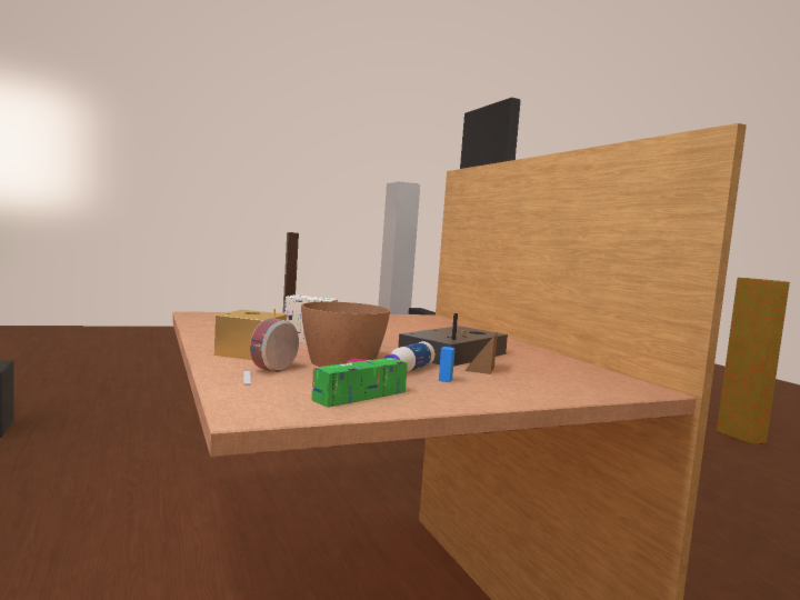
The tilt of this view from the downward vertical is 84°.
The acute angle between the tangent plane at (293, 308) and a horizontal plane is 90°.
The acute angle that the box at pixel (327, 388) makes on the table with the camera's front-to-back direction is 45°.
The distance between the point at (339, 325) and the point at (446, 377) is 0.197 m.
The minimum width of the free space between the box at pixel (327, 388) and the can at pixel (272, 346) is 0.147 m.
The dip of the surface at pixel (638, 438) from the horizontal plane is 90°.
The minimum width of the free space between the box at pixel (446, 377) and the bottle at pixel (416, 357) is 0.049 m.
